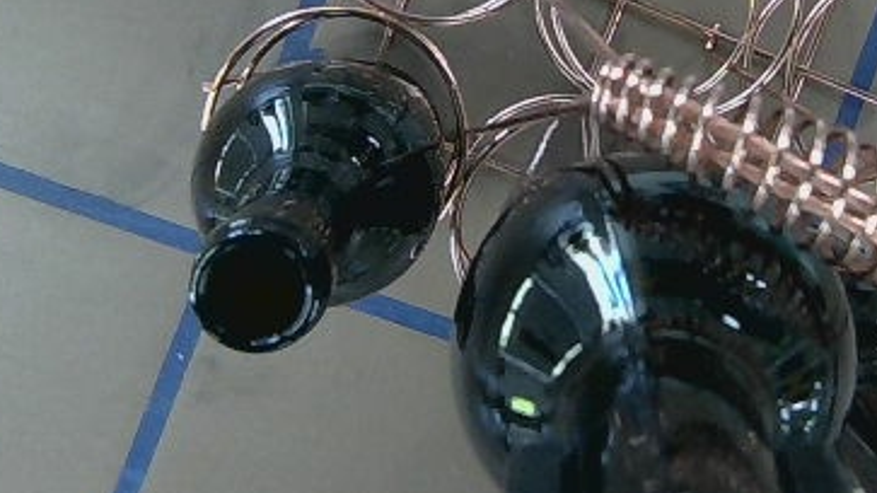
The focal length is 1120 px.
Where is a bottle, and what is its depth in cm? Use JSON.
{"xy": [322, 163], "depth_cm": 29.1}
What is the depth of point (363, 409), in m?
0.487
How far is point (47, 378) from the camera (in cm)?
47.0
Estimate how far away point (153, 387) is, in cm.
47.6
